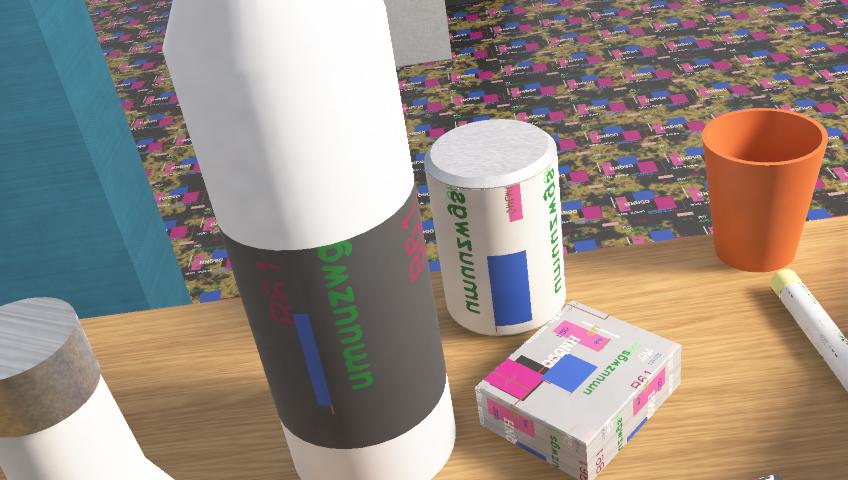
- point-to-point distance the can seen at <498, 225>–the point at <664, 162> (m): 1.68
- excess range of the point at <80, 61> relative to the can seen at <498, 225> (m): 0.72
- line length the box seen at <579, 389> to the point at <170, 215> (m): 1.88
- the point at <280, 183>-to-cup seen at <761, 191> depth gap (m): 0.17
